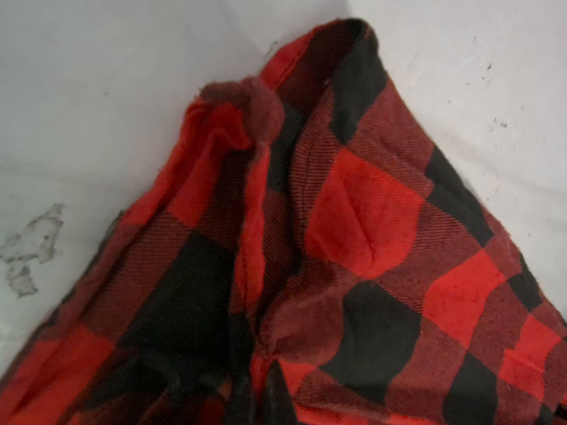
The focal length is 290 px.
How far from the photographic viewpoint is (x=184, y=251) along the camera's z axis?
0.310ft

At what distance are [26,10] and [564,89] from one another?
0.282 meters

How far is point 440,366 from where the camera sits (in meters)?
0.166

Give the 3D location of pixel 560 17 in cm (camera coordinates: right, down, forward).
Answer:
(16.1, -10.7, 18.5)

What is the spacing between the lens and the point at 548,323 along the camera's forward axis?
23.3 cm

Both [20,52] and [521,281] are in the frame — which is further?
[521,281]

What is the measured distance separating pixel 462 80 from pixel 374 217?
0.086m

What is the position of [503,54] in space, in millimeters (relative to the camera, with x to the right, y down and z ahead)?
(116, -78, 165)

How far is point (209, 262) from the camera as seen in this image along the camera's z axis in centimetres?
9.9

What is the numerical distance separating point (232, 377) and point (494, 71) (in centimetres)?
18.8

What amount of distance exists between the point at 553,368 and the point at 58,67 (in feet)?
1.134

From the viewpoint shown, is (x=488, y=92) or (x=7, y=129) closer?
(x=7, y=129)

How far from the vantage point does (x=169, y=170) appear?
0.292ft

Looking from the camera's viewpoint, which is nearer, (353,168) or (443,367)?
(353,168)

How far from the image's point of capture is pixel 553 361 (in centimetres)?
23.9

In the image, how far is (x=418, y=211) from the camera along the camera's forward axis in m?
0.135

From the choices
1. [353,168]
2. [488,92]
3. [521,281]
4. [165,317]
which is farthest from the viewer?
[521,281]

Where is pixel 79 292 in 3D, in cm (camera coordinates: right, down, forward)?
(-6.0, 2.2, 8.2)

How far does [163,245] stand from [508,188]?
0.671 ft

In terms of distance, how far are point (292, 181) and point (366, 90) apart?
0.044 metres

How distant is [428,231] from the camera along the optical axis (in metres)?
0.141

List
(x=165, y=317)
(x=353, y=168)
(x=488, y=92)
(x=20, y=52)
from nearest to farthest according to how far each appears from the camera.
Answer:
(x=20, y=52)
(x=165, y=317)
(x=353, y=168)
(x=488, y=92)

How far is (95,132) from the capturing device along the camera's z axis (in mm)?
79
